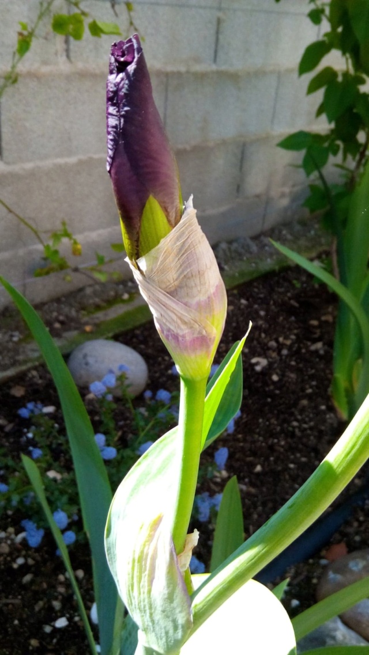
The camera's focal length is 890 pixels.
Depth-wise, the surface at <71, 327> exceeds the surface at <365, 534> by 0.42 m.
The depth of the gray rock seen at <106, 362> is 1.53 m.
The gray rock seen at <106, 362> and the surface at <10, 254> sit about 0.31 m from each other.
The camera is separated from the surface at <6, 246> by 1.65 m.
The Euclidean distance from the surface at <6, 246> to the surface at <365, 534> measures 0.82 m.
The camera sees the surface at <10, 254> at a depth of 1.67 m.
